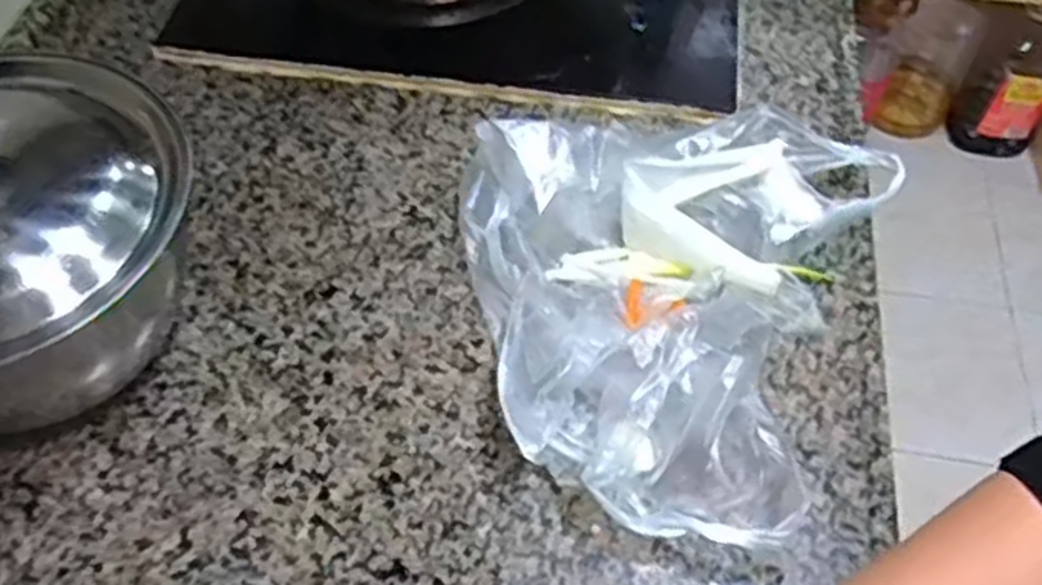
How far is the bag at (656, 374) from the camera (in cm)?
57.1
